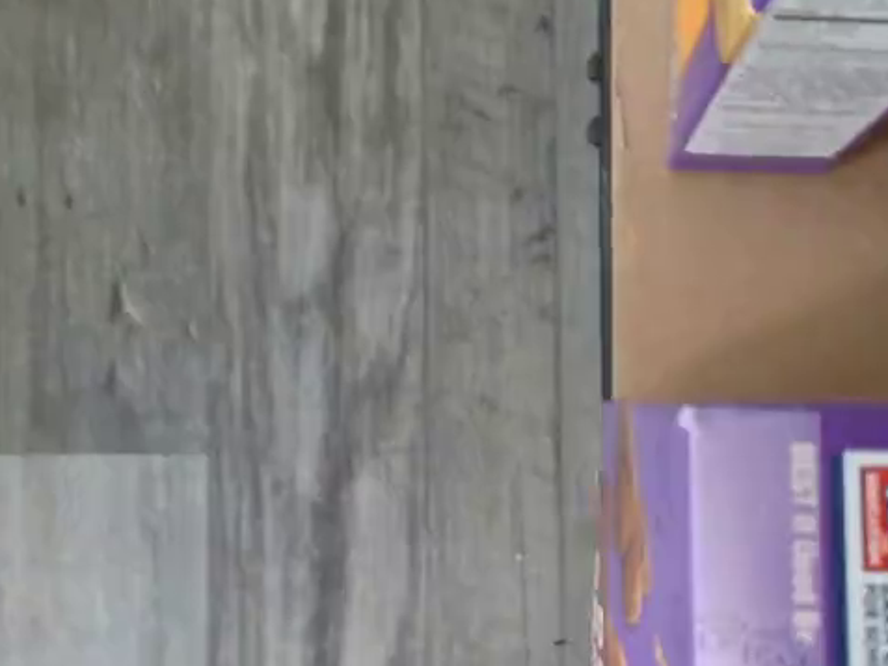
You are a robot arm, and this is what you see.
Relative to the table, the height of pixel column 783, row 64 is 4 inches.
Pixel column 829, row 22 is 5 inches above the table.
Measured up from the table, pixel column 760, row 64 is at 4 inches.
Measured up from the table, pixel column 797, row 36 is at 5 inches.
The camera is 13 inches above the table.
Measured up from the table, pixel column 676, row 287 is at 0 inches.
